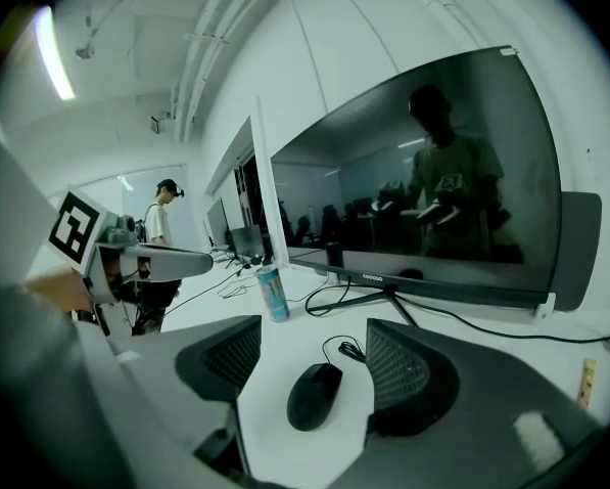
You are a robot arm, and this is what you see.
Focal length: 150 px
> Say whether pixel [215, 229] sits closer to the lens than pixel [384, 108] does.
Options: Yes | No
No
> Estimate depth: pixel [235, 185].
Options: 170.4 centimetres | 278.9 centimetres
170.4 centimetres
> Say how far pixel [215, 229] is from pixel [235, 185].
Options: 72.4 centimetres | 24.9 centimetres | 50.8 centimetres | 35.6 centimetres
72.4 centimetres
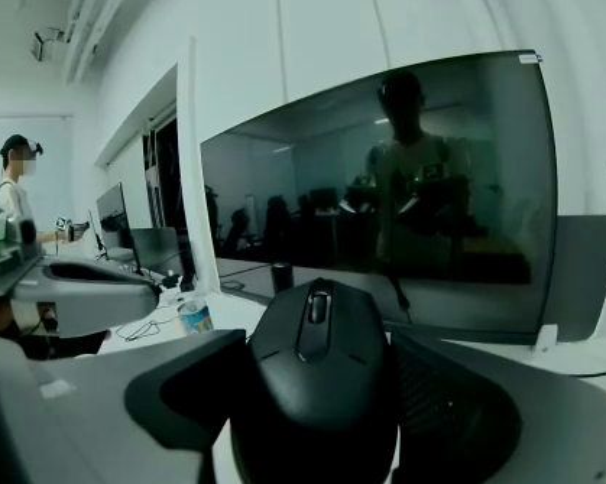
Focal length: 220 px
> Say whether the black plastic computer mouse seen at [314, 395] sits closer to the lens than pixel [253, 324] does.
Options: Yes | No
Yes
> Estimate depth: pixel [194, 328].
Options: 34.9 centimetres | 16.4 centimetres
34.9 centimetres
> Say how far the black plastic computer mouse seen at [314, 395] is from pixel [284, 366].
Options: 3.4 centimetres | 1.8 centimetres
1.8 centimetres
